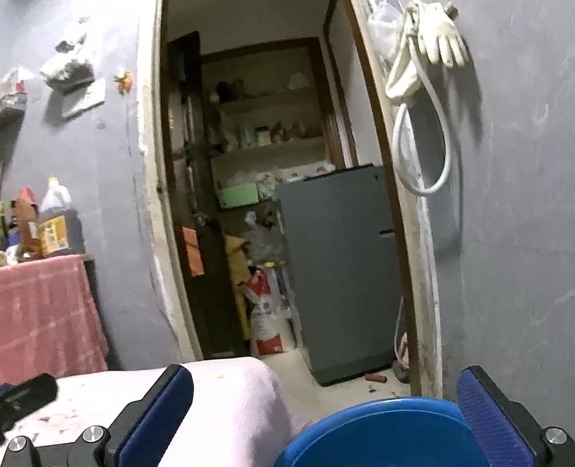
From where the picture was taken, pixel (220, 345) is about 1.65 m away.
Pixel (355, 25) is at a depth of 0.93 m.
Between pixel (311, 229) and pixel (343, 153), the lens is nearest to pixel (311, 229).
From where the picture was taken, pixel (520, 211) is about 0.54 m away.
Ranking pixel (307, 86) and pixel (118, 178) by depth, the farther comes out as pixel (307, 86).
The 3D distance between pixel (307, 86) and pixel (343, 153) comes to 0.58 m.
